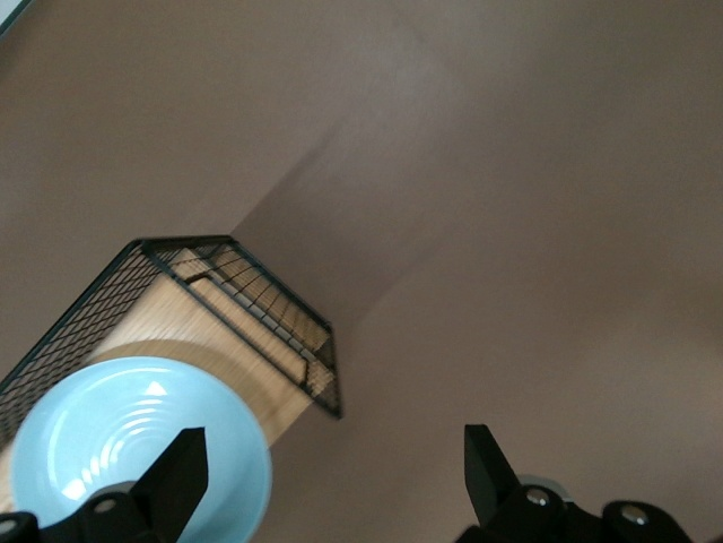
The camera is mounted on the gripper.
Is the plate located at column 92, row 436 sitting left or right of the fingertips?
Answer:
left
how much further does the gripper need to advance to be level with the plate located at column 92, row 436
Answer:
0.152m
